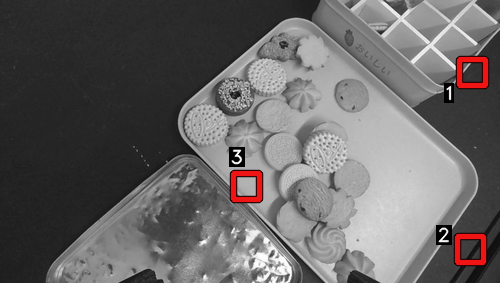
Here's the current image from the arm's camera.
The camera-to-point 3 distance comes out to 28.0 cm.
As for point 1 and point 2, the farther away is point 1.
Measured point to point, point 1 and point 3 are 34.2 cm apart.
